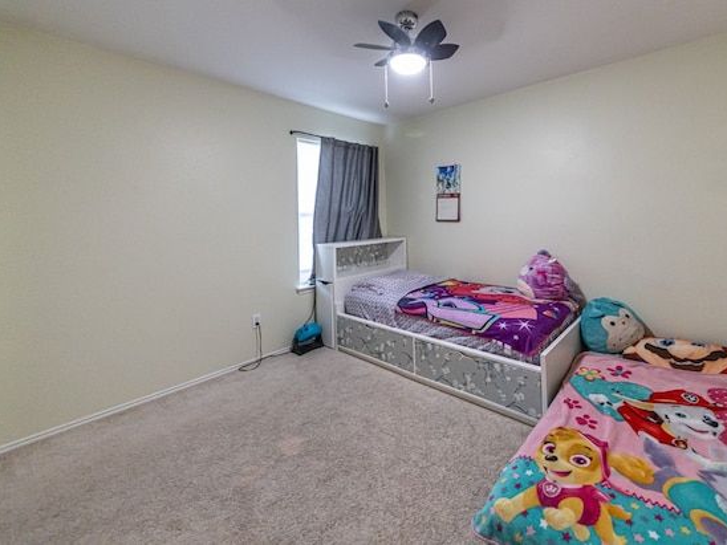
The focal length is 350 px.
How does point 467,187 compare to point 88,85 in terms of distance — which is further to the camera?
point 467,187

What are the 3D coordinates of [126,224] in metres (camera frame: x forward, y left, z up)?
(2.55, 1.66, 0.34)

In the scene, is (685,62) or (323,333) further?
(323,333)

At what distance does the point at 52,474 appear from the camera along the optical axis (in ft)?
6.36

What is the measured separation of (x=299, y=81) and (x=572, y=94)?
2.28 m

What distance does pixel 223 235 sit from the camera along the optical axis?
3.04 m

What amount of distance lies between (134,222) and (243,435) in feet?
5.51

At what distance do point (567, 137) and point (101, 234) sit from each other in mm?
3653

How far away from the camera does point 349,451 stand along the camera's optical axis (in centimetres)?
200

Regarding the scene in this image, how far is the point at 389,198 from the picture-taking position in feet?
14.6

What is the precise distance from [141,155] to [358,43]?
5.65ft

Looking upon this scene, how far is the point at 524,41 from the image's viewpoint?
2.31 meters

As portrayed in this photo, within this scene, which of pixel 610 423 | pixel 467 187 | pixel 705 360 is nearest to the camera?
pixel 610 423

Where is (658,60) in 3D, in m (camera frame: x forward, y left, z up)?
(2.43, -2.13, 1.53)

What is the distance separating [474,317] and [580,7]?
197cm

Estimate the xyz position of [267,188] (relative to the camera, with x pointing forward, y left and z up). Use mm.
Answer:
(3304, 884, 776)

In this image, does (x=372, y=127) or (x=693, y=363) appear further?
(x=372, y=127)

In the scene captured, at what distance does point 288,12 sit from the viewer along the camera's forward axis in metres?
2.01

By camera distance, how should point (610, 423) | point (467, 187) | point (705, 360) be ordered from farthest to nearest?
point (467, 187)
point (705, 360)
point (610, 423)

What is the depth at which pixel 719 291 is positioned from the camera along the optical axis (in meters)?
2.31

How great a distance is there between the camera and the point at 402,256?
433 centimetres

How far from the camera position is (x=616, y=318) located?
8.33ft

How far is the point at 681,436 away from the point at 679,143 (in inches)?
80.0
